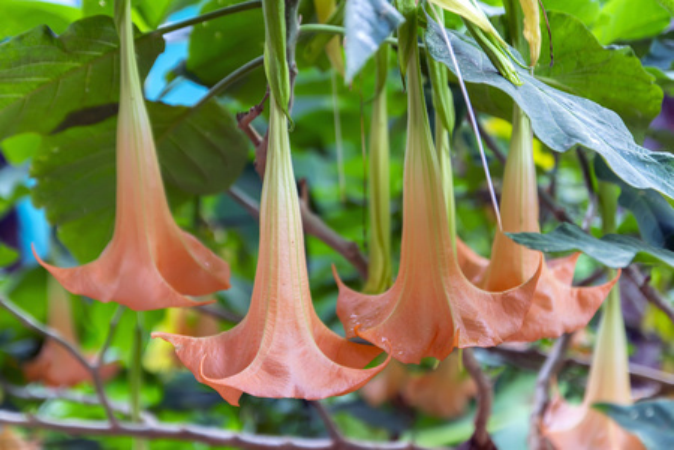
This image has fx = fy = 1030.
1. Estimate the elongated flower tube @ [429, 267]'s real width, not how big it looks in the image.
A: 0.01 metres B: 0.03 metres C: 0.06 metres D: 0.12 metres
D
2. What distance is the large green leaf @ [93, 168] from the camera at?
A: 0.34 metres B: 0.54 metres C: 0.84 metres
C
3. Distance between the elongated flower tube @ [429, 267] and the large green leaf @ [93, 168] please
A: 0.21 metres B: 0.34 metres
B
